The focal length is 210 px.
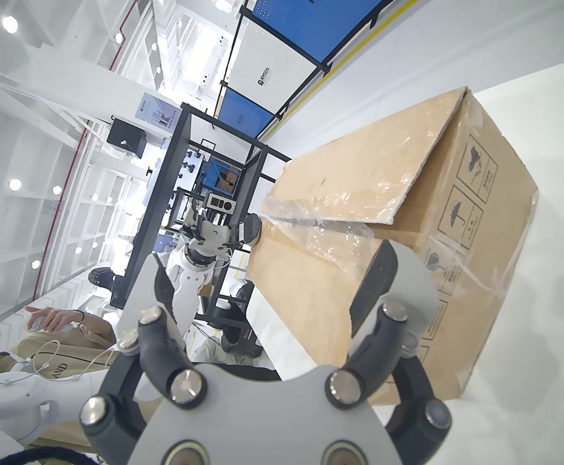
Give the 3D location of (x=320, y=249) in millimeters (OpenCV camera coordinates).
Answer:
(46, 21, 218)

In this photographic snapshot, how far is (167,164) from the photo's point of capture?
773 millimetres

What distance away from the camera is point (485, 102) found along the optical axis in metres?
0.261

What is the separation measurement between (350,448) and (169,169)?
0.896m

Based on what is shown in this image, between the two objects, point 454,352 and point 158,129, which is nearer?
point 454,352

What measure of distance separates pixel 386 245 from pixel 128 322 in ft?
0.363

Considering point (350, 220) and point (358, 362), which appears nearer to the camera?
point (358, 362)

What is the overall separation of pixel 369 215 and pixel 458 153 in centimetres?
7.2

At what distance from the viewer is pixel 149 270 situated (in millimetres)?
100

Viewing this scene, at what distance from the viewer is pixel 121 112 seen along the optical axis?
2937 millimetres

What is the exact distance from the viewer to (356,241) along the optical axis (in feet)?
0.589

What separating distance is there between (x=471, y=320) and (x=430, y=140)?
0.159 meters

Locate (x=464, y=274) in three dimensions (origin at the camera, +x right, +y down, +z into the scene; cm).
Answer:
(14.9, 3.4, 15.9)

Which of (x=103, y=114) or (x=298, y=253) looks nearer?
(x=298, y=253)

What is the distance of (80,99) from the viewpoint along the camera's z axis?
9.039ft

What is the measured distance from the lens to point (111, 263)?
4.935 meters

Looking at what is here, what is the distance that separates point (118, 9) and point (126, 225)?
4.186 metres

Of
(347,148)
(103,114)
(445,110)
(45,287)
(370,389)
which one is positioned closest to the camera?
(370,389)

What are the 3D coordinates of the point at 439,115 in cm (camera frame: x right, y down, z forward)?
(12.1, -8.4, 14.5)

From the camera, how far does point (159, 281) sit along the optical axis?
96mm

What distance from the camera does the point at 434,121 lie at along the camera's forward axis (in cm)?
14.7

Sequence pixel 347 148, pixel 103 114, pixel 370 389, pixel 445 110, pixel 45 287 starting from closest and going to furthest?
pixel 370 389
pixel 445 110
pixel 347 148
pixel 103 114
pixel 45 287

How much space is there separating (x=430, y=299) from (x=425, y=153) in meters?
0.115
